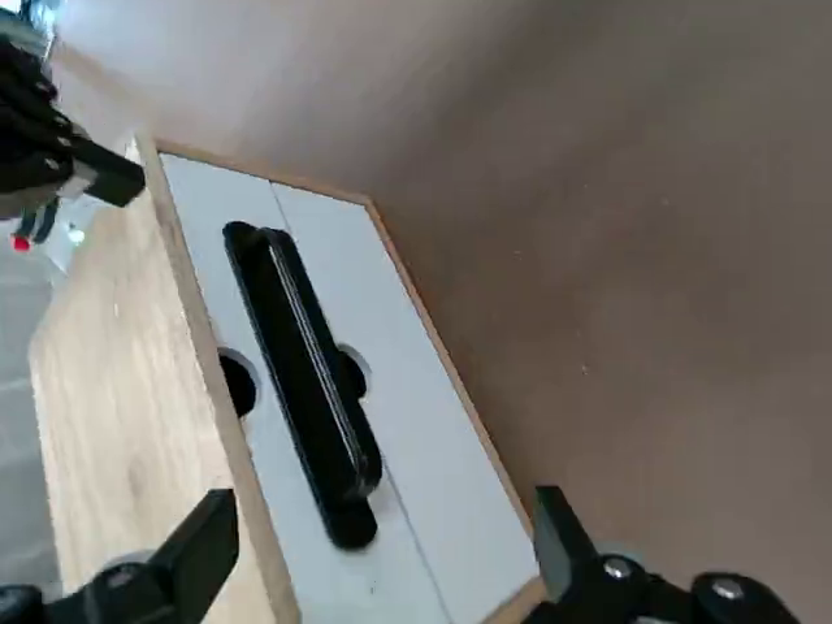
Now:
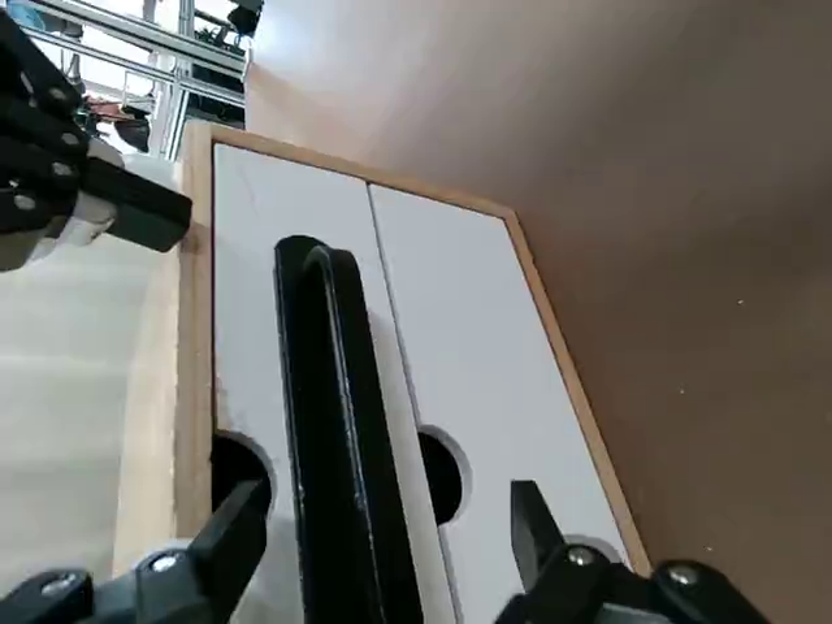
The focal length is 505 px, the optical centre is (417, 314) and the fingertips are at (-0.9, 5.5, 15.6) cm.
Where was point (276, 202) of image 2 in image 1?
[213, 196]
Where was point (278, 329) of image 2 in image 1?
[238, 286]
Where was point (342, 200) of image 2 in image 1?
[254, 194]
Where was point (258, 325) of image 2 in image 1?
[224, 283]
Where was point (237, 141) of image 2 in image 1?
[174, 150]
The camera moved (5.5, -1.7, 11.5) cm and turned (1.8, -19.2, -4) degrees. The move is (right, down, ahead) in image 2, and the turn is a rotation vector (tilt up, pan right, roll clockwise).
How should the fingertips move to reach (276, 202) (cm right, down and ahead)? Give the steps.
In image 1: (213, 196)
Lens distortion: small
Without the rotation = (213, 196) rotated by (-1.8, 19.2, 4) degrees = (400, 213)
Parallax in x = 400 - 276 = 124 px
Pixels from centre = 400 - 417 = -17 px
Depth = (focal length × move right - pixels from centre × move ahead) / parallax = (505 × 5.5 - (-17) × 11.5) / 124 = (2777.5 - (-195.5)) / 124 = 2973 / 124 = 24.0 cm
Right of the camera = (x - centre x) × depth / focal length = (276 - 417) × 24.0 / 505 = -6.7 cm
Down from the camera = (y - centre y) × depth / focal length = (202 - 314) × 24.0 / 505 = -5.3 cm
Offset = (right, down, depth) - fingertips = (-6.7, -5.3, 24.0) - (-0.9, 5.5, 15.6) = (-5.8, -10.8, 8.4) cm
Between the fingers? no
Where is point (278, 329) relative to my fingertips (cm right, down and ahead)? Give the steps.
In image 1: (238, 286)
Lens distortion: small
Without the rotation = (238, 286) rotated by (-1.8, 19.2, 4) degrees = (416, 297)
Parallax in x = 416 - 278 = 138 px
Pixels from centre = 416 - 417 = -1 px
Depth = (focal length × move right - pixels from centre × move ahead) / parallax = (505 × 5.5 - (-1) × 11.5) / 138 = (2777.5 - (-11.5)) / 138 = 2789 / 138 = 20.2 cm
Right of the camera = (x - centre x) × depth / focal length = (278 - 417) × 20.2 / 505 = -5.6 cm
Down from the camera = (y - centre y) × depth / focal length = (329 - 314) × 20.2 / 505 = 0.6 cm
Offset = (right, down, depth) - fingertips = (-5.6, 0.6, 20.2) - (-0.9, 5.5, 15.6) = (-4.7, -4.9, 4.6) cm
Between the fingers? no
